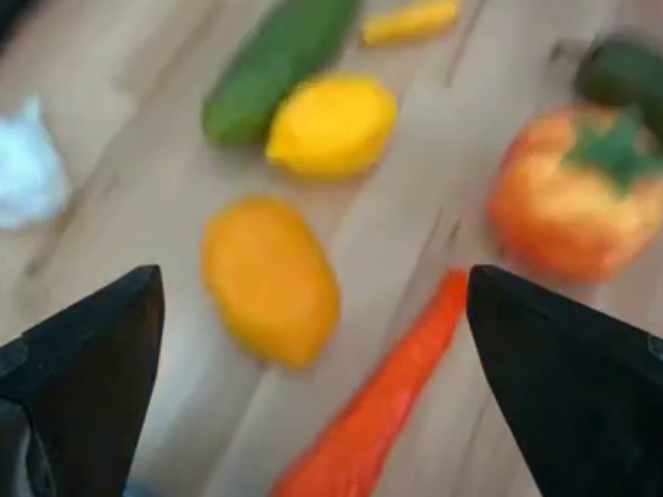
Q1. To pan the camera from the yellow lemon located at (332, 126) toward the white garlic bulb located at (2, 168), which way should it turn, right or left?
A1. Left.

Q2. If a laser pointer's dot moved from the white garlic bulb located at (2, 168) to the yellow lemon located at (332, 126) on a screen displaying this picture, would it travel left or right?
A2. Right.

